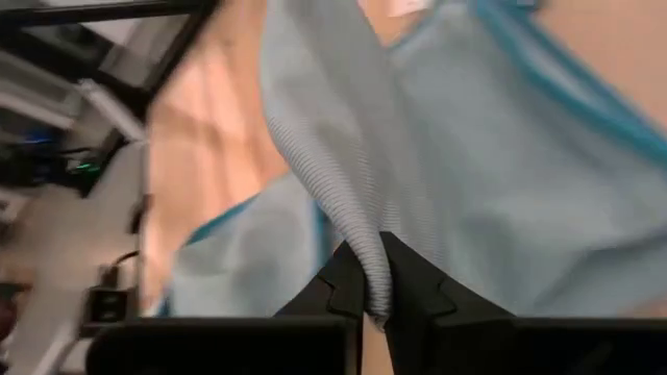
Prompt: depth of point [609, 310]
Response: Its depth is about 4.7 in.

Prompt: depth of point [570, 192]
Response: Its depth is about 5.4 in.

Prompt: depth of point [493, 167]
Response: Its depth is about 6.4 in.

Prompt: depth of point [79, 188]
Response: Its depth is about 28.5 in.

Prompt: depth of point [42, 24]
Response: Its depth is about 20.2 in.

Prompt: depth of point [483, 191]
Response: Its depth is about 6.4 in.

